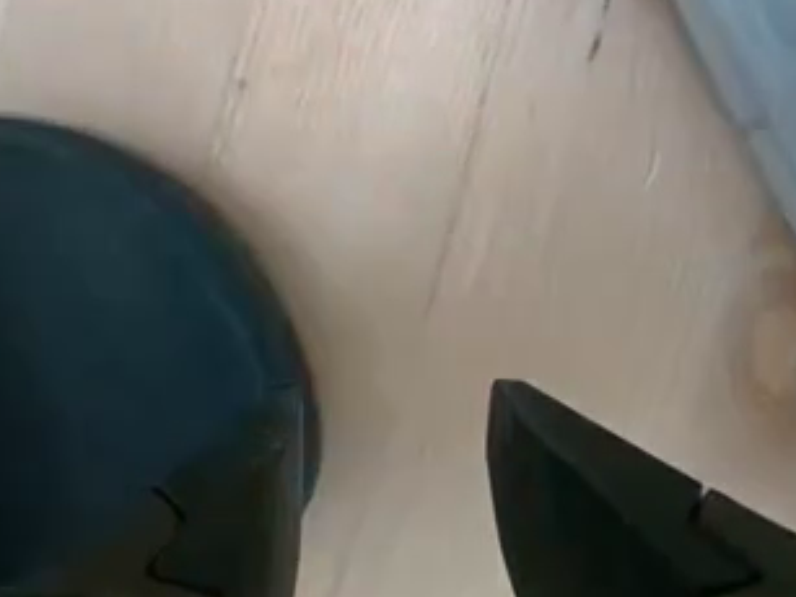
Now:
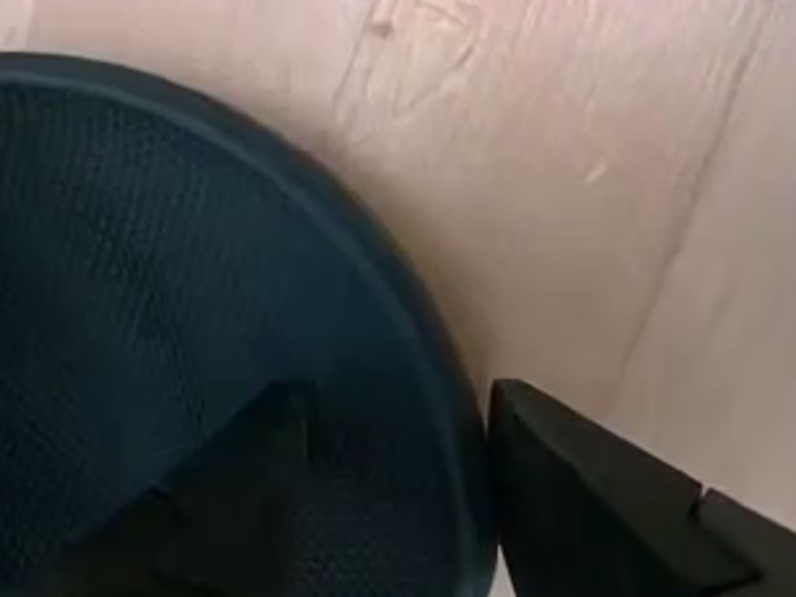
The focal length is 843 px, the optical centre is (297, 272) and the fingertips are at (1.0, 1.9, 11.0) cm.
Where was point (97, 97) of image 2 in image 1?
[20, 148]
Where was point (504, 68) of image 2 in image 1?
[326, 104]
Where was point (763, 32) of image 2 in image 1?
[494, 70]
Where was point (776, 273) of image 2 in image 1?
[521, 243]
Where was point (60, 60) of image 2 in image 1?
out of view
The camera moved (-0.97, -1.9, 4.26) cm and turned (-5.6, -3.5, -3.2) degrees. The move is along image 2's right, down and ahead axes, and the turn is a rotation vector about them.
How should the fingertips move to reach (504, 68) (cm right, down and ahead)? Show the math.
Same point in image 1: (326, 104)
Lens distortion: small
Corrected for the turn = (326, 104) rotated by (5.6, 3.5, 3.2) degrees = (391, 19)
Disparity in x = 391 - 504 = -113 px
Pixels from centre = 391 - 297 = 94 px
Depth = (focal length * move right - pixels from centre * move ahead) / disparity = (843 * (-0.97) - 94 * 4.26) / (-113) = (-817.71 - 400.44) / (-113) = -1218.15 / (-113) = 10.8 cm
Right of the camera = (x - centre x) * depth / focal length = (504 - 297) * 10.8 / 843 = 2.7 cm
Down from the camera = (y - centre y) * depth / focal length = (68 - 272) * 10.8 / 843 = -2.6 cm
Offset = (right, down, depth) - fingertips = (2.7, -2.6, 10.8) - (1.0, 1.9, 11.0) = (1.7, -4.5, -0.2) cm
Between the fingers? no
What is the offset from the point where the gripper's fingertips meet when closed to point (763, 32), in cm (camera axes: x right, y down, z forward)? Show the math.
Same point in image 1: (494, 70)
Lens distortion: small
Corrected for the turn = (494, 70) rotated by (5.6, 3.5, 3.2) degrees = (570, -10)
Disparity in x = 570 - 763 = -193 px
Pixels from centre = 570 - 297 = 273 px
Depth = (focal length * move right - pixels from centre * move ahead) / disparity = (843 * (-0.97) - 273 * 4.26) / (-193) = (-817.71 - 1162.98) / (-193) = -1980.69 / (-193) = 10.3 cm
Right of the camera = (x - centre x) * depth / focal length = (763 - 297) * 10.3 / 843 = 5.7 cm
Down from the camera = (y - centre y) * depth / focal length = (32 - 272) * 10.3 / 843 = -2.9 cm
Offset = (right, down, depth) - fingertips = (5.7, -2.9, 10.3) - (1.0, 1.9, 11.0) = (4.7, -4.8, -0.7) cm
Between the fingers? no
